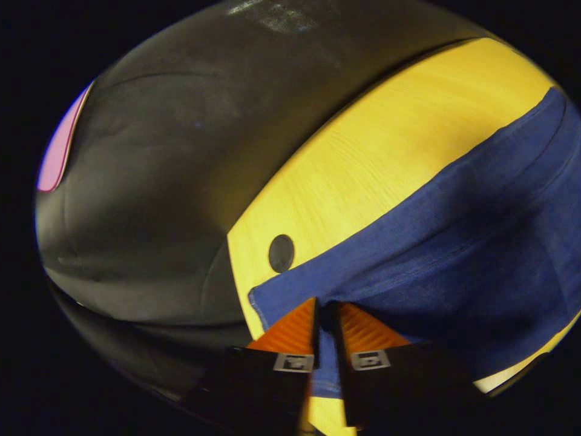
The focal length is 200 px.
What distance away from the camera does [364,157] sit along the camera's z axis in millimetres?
194

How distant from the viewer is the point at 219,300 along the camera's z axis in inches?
19.71

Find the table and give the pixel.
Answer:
[370, 151]

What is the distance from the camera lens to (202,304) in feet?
1.582

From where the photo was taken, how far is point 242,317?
55.1 cm

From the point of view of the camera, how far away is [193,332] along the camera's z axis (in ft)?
1.496

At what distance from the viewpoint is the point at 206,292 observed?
1.550ft

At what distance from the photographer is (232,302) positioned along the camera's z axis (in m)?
0.521

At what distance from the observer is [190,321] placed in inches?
18.48

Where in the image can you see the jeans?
(449, 242)
